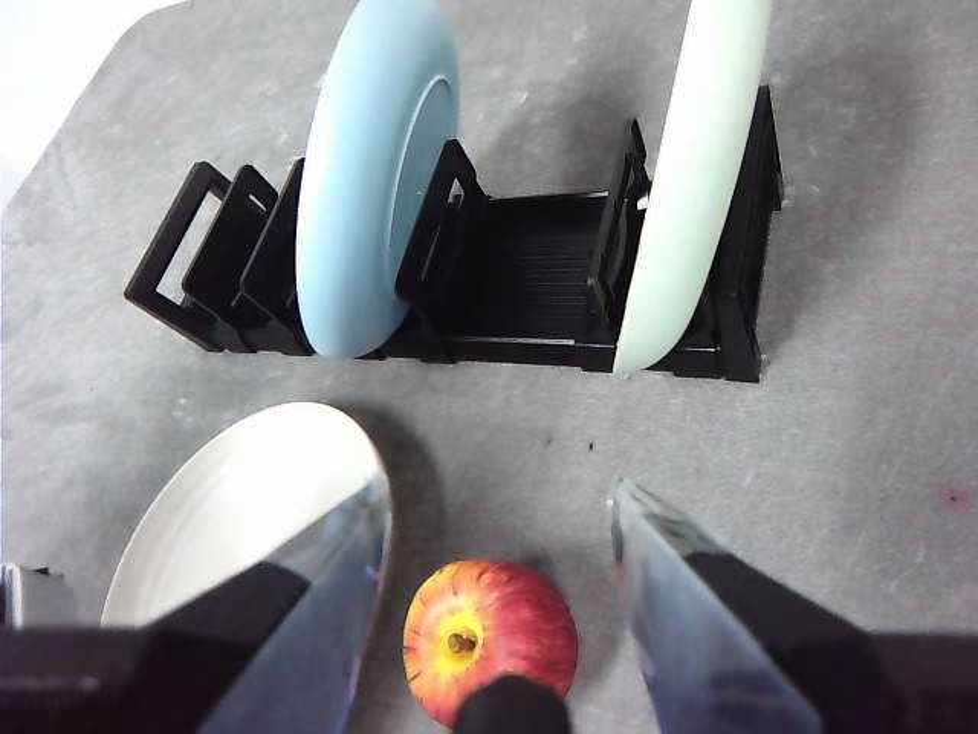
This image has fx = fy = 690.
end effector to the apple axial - 10.3 cm
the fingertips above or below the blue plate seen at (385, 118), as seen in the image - Below
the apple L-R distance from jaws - Left: 0.5 cm
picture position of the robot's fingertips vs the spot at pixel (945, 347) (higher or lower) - Lower
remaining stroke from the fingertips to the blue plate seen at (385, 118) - 19.5 cm
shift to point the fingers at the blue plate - Left: 4.8 cm, up: 6.4 cm
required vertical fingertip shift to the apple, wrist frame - Down: 12.1 cm
